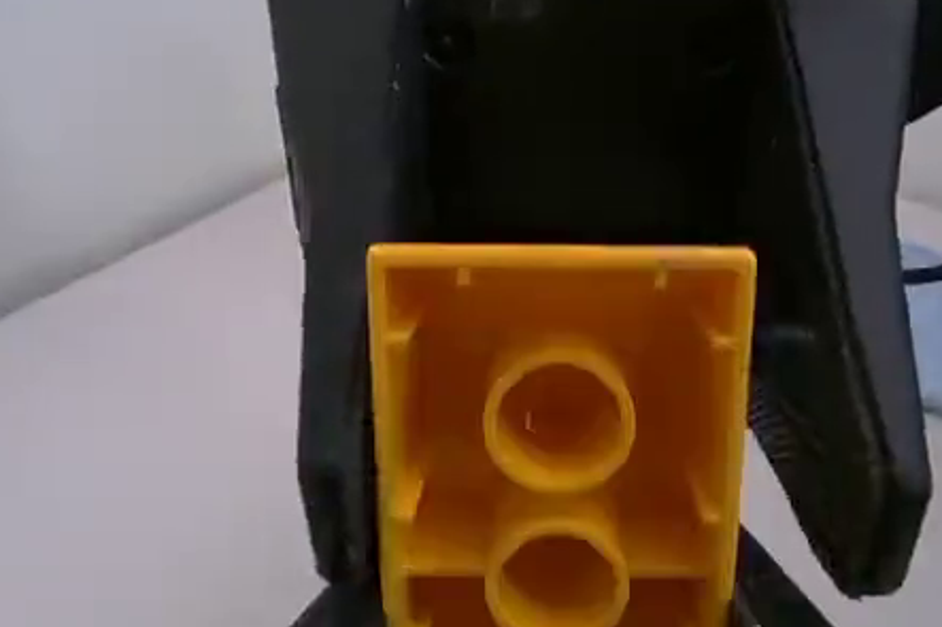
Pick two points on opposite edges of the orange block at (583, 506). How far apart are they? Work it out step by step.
Physical size ~ 3.1 cm
Edge pixels: (379, 506), (738, 506)
Apparent size = 738 - 379 = 359 px
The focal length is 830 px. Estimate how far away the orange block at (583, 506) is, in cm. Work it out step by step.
Depth = focal length * physical size / apparent size = 830 * 3.1 / 359 = 7.2 cm
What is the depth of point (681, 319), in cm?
7.3
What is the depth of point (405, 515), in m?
0.071
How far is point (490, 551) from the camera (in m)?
0.072
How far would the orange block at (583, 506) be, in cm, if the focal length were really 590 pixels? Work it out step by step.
Depth = focal length * physical size / apparent size = 590 * 3.1 / 359 = 5.1 cm
